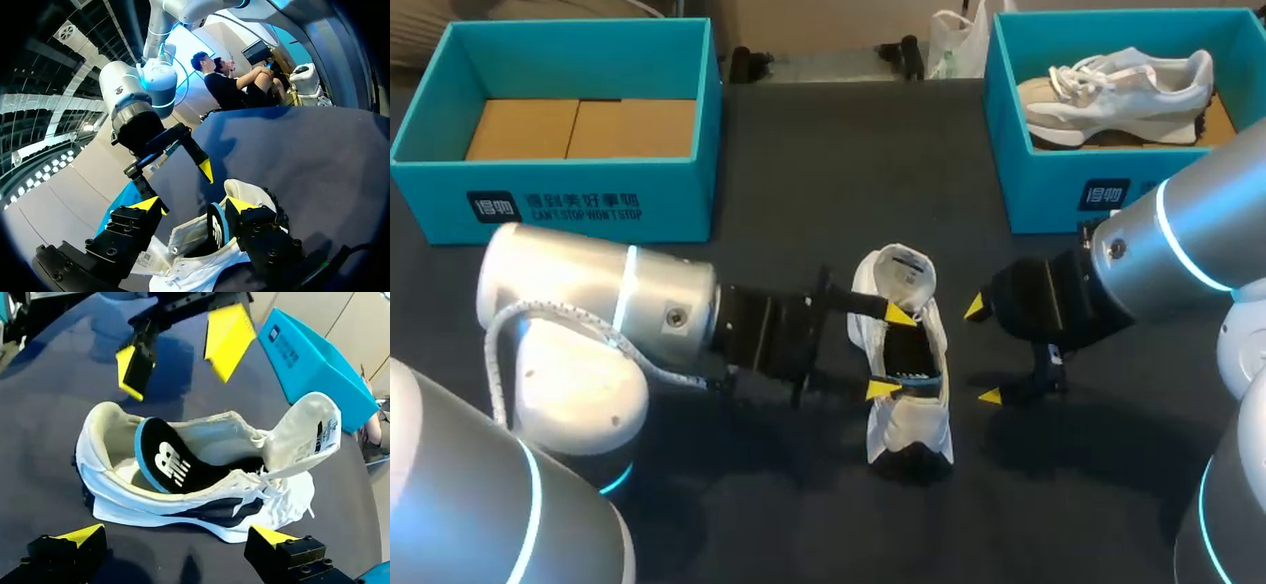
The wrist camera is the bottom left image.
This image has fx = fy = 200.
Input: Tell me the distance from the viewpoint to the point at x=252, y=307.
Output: 165.4 cm.
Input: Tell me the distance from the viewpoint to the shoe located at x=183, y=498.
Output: 13.2 cm.
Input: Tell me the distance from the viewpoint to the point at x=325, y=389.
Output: 37.5 cm.
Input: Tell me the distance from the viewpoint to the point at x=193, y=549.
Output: 19.4 cm.
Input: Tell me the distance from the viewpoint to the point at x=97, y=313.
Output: 44.7 cm.
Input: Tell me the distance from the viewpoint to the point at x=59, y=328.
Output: 36.7 cm.
